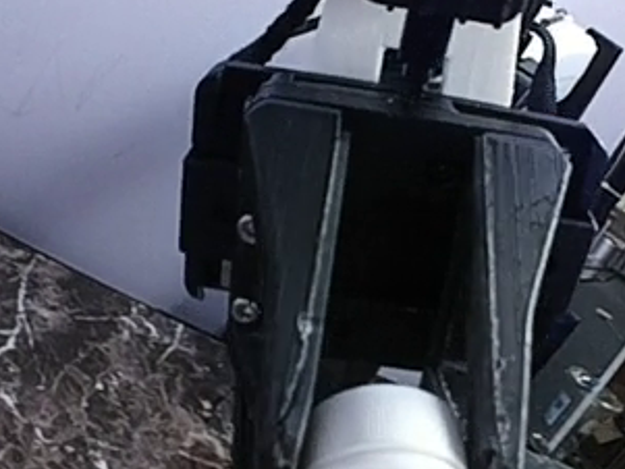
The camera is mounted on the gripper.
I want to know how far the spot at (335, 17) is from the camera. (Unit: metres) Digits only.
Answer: 0.168
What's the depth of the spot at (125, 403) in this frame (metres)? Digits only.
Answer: 0.584
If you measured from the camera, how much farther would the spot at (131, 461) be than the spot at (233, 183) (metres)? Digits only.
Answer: 0.359
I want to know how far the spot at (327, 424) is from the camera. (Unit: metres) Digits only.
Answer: 0.109
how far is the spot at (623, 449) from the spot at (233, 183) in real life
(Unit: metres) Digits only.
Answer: 3.375
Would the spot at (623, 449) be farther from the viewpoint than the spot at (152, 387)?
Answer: yes
